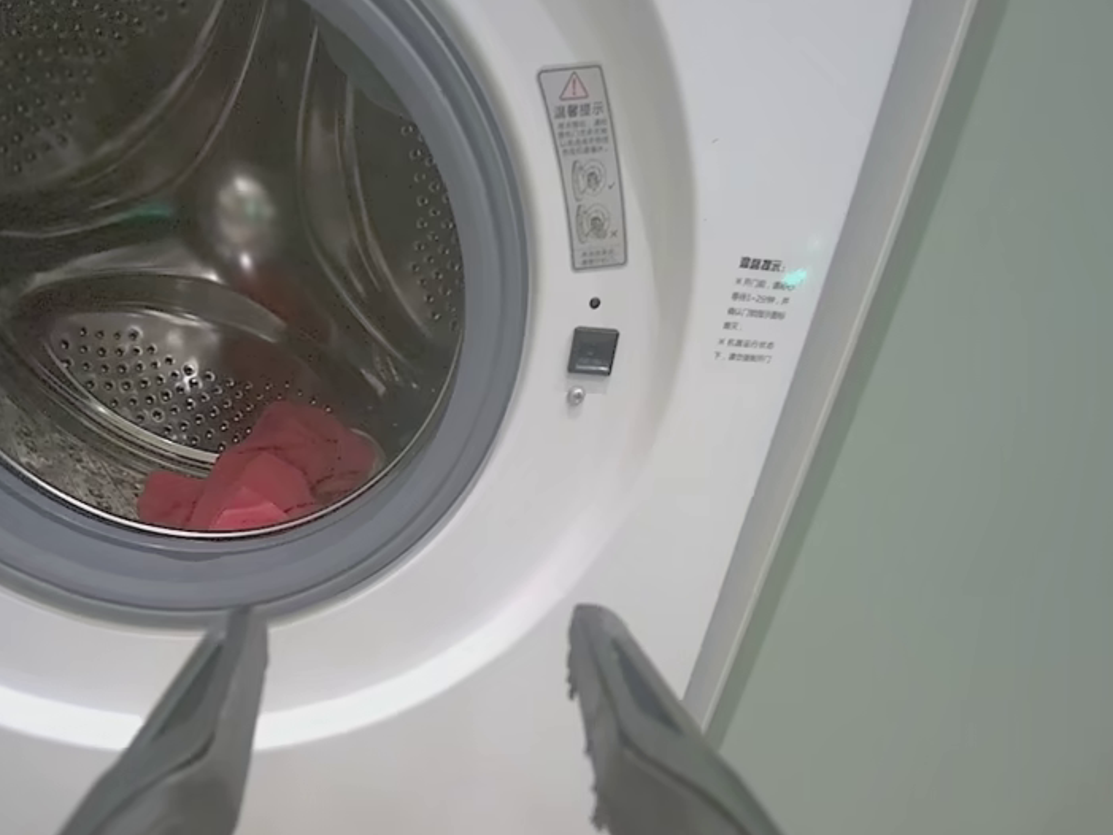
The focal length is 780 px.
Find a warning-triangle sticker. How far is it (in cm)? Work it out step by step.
Pixel: (581, 165)
Endpoints: (570, 67), (606, 269)
Size in the image = sqrt((606 - 570)^2 + (269 - 67)^2) = 205 px
True size ≈ 8.2 cm
Depth = focal length * true size / size in the image = 780 * 8.2 / 205 = 31.2 cm
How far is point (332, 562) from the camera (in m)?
0.42
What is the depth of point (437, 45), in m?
0.30
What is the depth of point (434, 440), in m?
0.39
